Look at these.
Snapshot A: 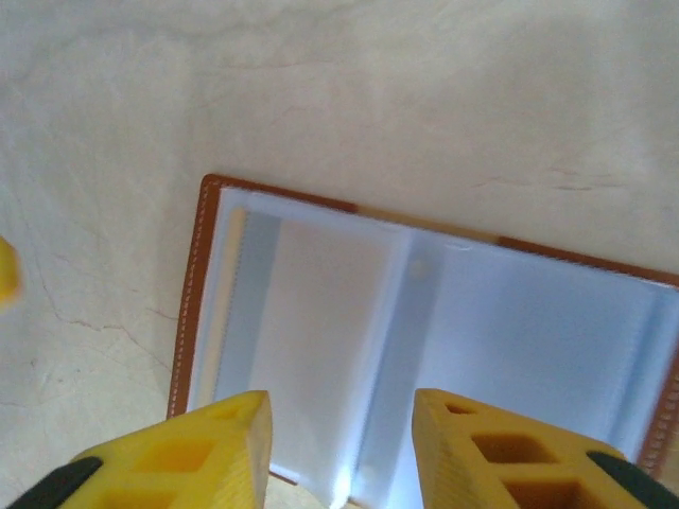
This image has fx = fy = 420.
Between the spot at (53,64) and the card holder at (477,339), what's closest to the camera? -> card holder at (477,339)
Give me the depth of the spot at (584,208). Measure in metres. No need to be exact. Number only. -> 0.12
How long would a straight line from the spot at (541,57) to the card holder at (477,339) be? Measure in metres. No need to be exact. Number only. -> 0.08
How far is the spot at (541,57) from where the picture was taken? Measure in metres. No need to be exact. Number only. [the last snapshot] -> 0.12
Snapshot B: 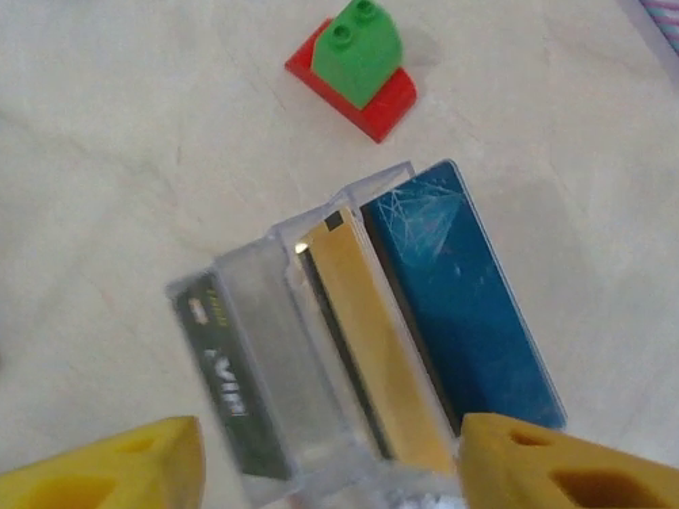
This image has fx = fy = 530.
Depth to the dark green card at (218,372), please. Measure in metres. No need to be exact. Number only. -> 0.23
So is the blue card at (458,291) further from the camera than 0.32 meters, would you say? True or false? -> False
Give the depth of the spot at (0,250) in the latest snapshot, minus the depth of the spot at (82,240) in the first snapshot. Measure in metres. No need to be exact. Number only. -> 0.07
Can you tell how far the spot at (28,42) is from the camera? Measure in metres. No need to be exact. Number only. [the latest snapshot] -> 0.26
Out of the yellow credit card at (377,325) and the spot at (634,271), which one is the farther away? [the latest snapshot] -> spot at (634,271)
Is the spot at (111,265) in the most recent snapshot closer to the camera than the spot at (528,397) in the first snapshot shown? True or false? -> False
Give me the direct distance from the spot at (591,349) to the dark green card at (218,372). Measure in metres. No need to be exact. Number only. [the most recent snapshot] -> 0.19
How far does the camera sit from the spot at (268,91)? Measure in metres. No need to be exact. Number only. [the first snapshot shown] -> 0.14
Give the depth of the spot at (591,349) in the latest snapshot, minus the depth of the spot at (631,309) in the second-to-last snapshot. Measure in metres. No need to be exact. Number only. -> 0.17
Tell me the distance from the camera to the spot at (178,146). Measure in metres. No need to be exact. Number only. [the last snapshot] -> 0.26
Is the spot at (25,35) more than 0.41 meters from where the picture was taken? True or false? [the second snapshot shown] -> False
